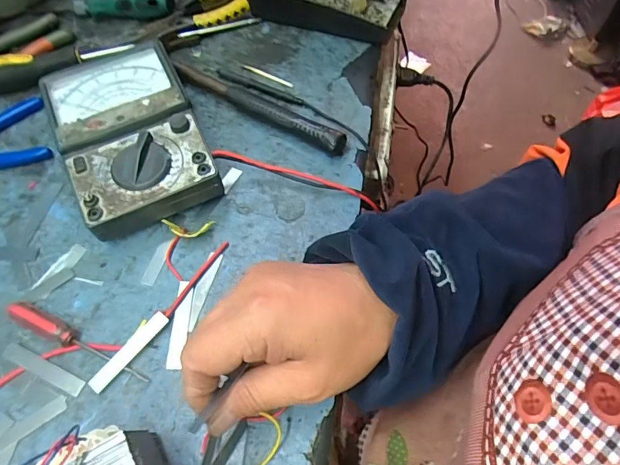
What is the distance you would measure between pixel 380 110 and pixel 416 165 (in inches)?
37.21

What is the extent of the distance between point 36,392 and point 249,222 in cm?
19.4

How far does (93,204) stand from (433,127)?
1331 millimetres

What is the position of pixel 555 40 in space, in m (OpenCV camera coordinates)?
(0.927, -0.723, 1.653)

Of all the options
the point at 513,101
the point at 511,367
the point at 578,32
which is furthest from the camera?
the point at 578,32

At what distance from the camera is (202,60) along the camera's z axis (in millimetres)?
473

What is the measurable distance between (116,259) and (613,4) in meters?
1.84

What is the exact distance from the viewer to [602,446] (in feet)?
0.50

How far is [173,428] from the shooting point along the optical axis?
0.961 ft

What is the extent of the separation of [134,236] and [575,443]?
328 mm

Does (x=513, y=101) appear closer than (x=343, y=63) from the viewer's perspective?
No

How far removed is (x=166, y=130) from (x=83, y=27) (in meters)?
0.26

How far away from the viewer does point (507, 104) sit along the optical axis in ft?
5.01

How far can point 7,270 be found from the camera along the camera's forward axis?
0.35 meters

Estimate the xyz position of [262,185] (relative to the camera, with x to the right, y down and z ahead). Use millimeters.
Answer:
(-42, -41, 386)

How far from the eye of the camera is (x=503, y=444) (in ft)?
0.61

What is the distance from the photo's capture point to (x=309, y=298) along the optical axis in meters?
0.24

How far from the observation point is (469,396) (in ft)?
0.97

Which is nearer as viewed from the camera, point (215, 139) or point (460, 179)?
point (215, 139)

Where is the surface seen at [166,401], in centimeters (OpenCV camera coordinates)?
(-9.9, 11.7, 30.2)

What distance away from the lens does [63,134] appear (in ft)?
1.17

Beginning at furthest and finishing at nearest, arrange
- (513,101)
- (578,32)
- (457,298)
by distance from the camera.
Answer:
1. (578,32)
2. (513,101)
3. (457,298)

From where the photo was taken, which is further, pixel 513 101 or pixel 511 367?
pixel 513 101
